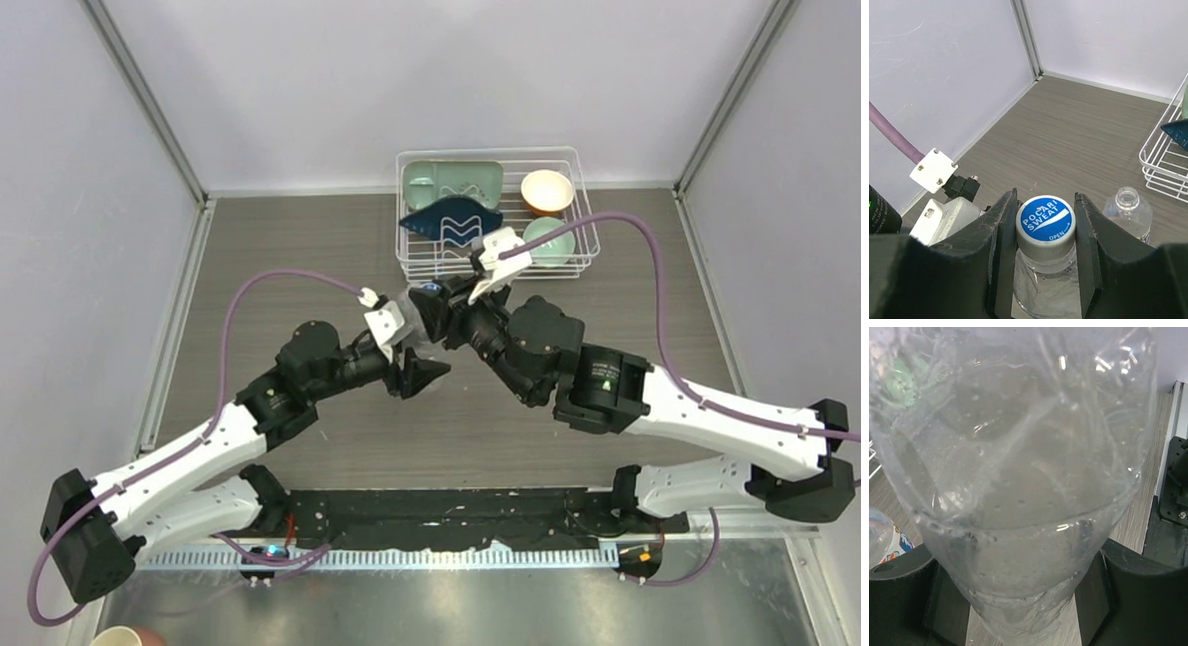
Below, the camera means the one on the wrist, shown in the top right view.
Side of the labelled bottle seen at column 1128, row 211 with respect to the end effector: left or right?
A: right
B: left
A
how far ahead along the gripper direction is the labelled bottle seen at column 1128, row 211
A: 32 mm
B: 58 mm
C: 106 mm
C
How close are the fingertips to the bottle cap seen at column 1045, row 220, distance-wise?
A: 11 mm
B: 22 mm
B
